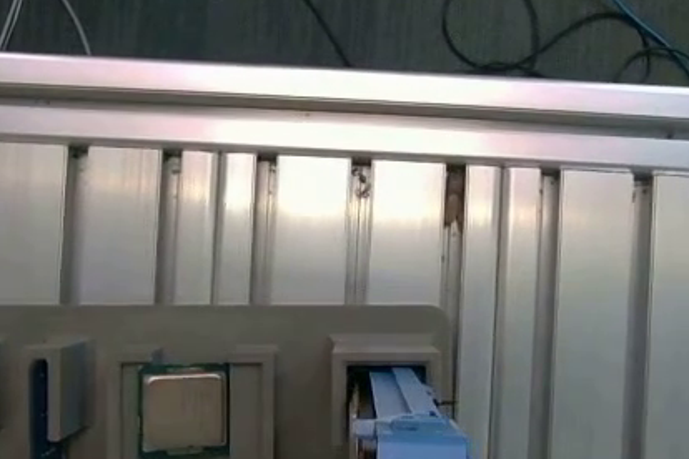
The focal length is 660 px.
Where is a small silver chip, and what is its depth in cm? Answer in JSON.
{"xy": [182, 401], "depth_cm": 25.8}
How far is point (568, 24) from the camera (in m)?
1.135
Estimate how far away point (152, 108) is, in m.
0.281
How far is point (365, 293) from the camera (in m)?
0.280
